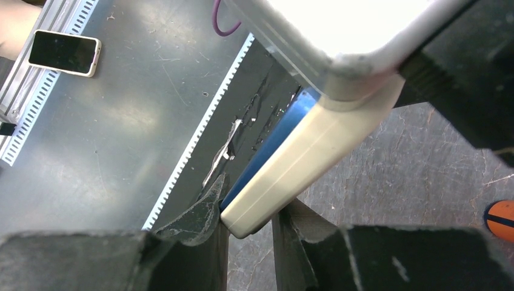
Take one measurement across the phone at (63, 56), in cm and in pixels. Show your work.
True size: about 7.9 cm
Endpoints: (61, 70), (68, 34)
Apparent size = sqrt((68 - 61)^2 + (70 - 34)^2) = 37 px
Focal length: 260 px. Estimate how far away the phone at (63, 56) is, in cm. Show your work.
Distance from the camera = focal length * true size / apparent size = 260 * 7.9 / 37 = 55.5 cm
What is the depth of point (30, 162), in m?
0.556
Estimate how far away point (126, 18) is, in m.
0.529
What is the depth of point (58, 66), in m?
0.542
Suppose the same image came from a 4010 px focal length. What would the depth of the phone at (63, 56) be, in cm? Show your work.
Distance from the camera = focal length * true size / apparent size = 4010 * 7.9 / 37 = 856.2 cm
